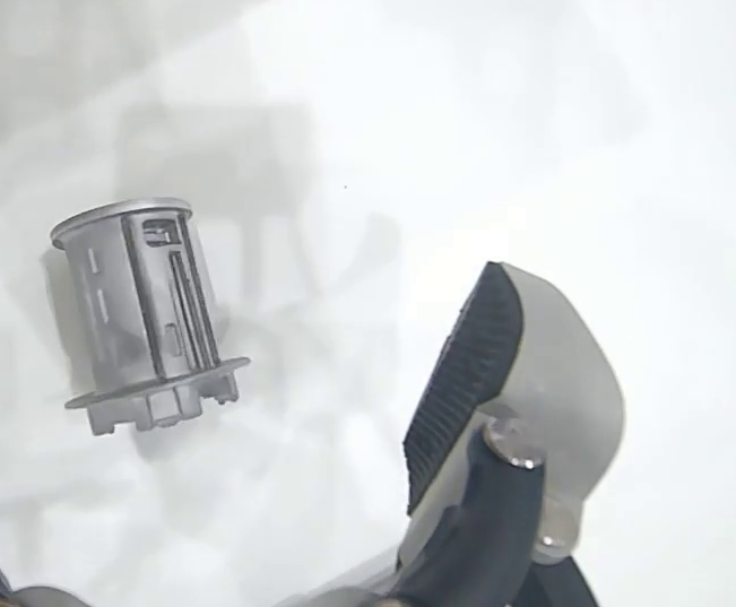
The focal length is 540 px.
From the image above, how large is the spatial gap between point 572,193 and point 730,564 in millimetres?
158

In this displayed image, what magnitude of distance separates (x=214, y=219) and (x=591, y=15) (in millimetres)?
159

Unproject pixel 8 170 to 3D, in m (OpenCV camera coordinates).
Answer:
(-0.126, -0.045, 0.167)

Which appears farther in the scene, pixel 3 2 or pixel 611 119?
pixel 611 119

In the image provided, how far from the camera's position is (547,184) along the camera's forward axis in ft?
0.707

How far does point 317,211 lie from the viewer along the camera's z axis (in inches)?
7.75

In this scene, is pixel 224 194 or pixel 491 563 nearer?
pixel 491 563

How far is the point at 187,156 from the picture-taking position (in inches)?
7.20

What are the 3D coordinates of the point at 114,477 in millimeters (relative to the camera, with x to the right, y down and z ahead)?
(-91, 65, 191)

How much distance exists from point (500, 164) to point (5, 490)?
216mm

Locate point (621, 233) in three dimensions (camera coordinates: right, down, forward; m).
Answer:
(0.091, -0.026, 0.224)

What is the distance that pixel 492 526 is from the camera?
74 mm

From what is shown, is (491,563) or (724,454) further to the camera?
(724,454)

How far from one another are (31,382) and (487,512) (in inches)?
6.68

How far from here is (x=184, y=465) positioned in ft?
0.646

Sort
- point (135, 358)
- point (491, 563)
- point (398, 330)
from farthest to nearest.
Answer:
point (398, 330) → point (135, 358) → point (491, 563)

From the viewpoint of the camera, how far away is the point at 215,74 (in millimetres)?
182

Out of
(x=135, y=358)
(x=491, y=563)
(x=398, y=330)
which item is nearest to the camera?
(x=491, y=563)

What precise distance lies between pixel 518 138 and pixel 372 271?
0.072 metres

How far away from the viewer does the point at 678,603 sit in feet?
0.818

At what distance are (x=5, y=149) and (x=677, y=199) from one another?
0.248 m

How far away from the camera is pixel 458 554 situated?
0.071 metres

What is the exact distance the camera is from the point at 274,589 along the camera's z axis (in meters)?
0.210
